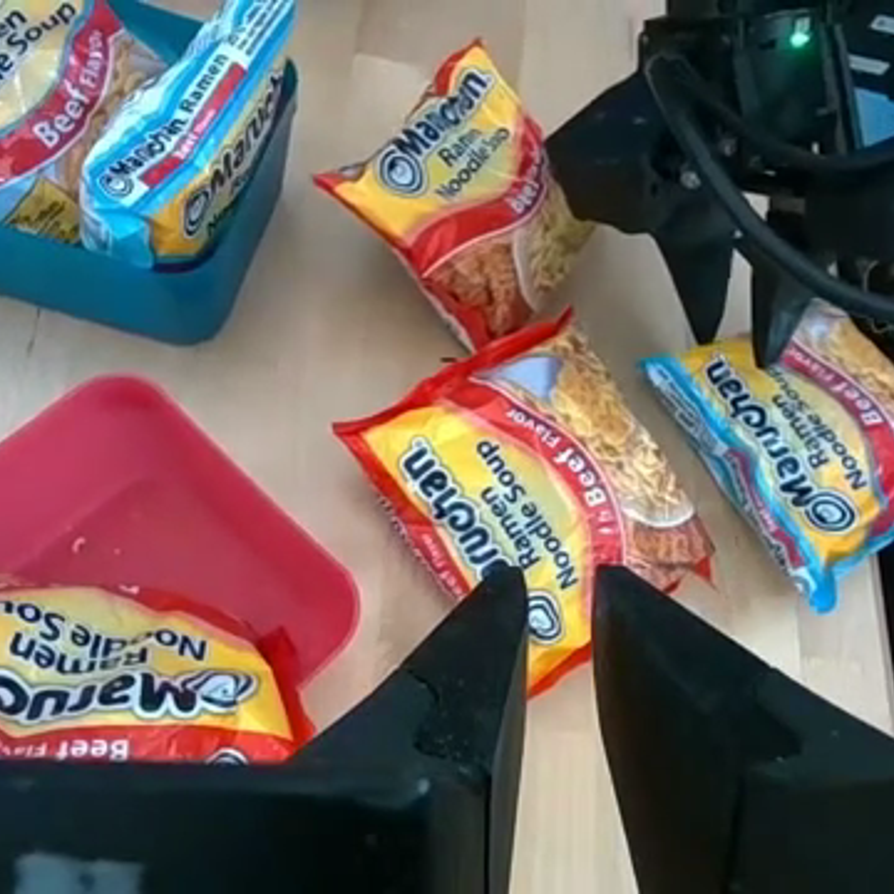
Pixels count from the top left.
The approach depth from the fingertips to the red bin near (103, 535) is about 18.8 cm.
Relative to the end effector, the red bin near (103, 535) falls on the left.
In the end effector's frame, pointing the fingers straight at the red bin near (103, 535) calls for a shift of 15.8 cm to the left and 8.1 cm down.
